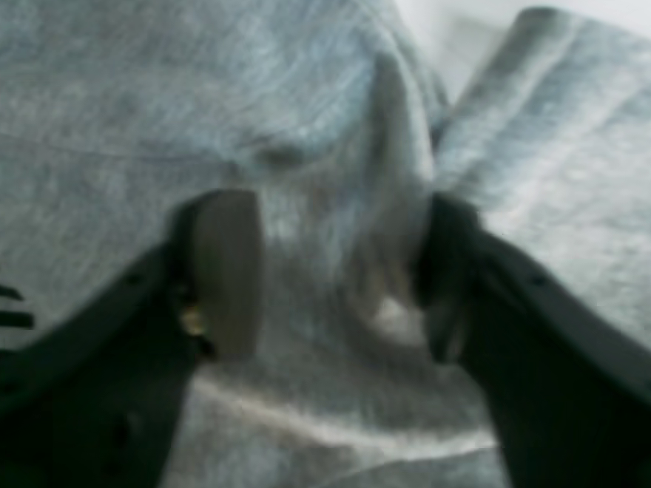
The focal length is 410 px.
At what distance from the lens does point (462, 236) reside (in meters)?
0.09

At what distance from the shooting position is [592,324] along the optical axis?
6.3 cm

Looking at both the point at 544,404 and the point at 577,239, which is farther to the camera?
the point at 577,239

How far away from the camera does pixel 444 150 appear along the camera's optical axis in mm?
107

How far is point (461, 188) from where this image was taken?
107 mm

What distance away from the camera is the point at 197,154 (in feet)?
0.39

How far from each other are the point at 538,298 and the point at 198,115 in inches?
3.91

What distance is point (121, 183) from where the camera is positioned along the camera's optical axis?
121 millimetres

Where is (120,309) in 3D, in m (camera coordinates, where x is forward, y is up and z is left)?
(0.071, -0.011, 0.035)

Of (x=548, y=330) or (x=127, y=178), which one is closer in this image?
(x=548, y=330)

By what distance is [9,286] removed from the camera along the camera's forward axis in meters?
0.13

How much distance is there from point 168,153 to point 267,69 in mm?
37

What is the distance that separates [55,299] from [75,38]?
0.259ft

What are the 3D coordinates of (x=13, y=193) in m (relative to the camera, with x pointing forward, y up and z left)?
(0.125, 0.015, 0.094)

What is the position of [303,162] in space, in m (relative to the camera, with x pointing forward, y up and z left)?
(0.115, 0.023, 0.006)

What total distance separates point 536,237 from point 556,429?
0.198ft

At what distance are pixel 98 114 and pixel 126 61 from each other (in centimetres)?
1.8

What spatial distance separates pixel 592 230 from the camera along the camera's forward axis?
4.36 inches

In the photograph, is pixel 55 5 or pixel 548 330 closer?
pixel 548 330

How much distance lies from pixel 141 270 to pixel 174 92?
0.207 feet

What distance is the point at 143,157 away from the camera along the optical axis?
4.70 inches
